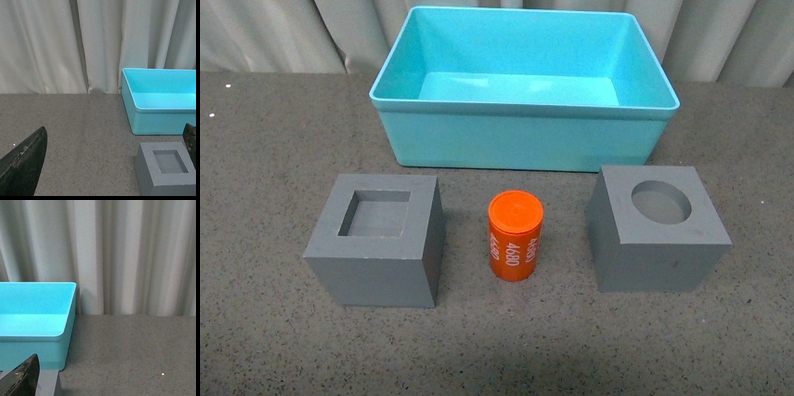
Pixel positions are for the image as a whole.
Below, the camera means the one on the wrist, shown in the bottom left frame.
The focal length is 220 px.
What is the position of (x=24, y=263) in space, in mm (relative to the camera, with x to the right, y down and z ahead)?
(-208, -98, 623)

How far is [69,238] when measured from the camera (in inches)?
22.94

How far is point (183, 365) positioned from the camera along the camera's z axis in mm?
451

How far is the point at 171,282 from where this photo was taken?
595mm

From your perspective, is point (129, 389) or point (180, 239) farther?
point (180, 239)

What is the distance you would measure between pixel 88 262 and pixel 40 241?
13.2 centimetres

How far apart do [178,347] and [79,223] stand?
379 millimetres

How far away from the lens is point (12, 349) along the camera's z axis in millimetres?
406

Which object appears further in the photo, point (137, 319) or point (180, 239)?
point (137, 319)

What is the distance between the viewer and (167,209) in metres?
0.538

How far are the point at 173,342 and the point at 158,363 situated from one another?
0.288 feet

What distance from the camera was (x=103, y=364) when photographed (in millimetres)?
456

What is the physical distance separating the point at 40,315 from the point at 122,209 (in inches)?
14.30

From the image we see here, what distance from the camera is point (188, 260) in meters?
0.586

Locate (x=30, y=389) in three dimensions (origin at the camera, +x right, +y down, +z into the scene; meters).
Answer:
(-0.028, 0.038, 0.088)

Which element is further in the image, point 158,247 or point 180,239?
point 158,247

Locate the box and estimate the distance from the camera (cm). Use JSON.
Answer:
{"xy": [2, 321], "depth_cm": 60.2}

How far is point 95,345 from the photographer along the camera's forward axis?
1.685ft
